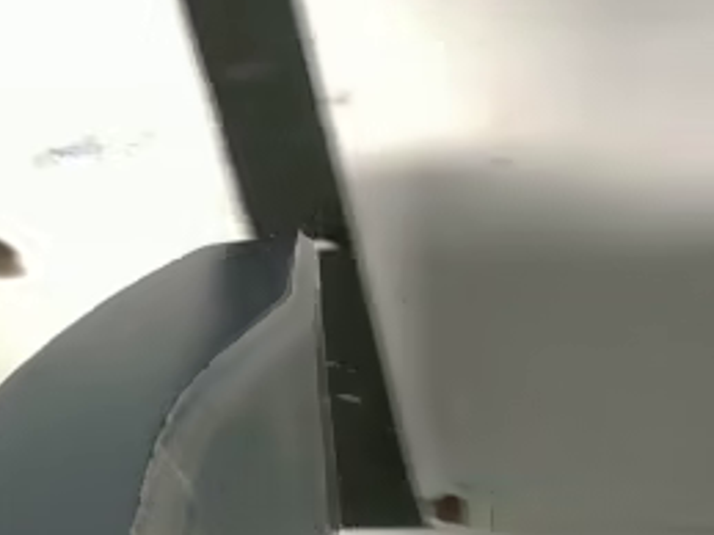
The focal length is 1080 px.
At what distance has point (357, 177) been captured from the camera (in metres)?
0.187

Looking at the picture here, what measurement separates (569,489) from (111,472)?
0.146 m

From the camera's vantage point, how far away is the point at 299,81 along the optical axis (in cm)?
18.0

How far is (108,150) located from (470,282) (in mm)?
69

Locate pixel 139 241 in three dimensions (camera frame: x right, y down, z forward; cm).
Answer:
(-4.1, -0.5, 20.1)

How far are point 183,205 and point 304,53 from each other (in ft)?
0.123

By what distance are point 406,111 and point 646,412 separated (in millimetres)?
72

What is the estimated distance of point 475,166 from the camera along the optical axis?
0.182 m

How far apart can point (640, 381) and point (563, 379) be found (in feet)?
0.045

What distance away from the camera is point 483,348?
0.200 m

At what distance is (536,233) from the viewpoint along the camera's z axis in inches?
7.33

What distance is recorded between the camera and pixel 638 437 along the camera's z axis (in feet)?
0.667

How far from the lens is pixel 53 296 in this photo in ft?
0.693

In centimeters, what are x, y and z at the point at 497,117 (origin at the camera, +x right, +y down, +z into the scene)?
(2.2, -2.4, 17.7)

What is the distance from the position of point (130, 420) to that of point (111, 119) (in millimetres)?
111

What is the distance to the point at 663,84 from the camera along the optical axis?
0.558 feet

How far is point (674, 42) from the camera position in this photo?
0.167 metres

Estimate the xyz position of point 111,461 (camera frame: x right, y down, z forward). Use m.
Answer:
(-0.020, 0.015, 0.084)
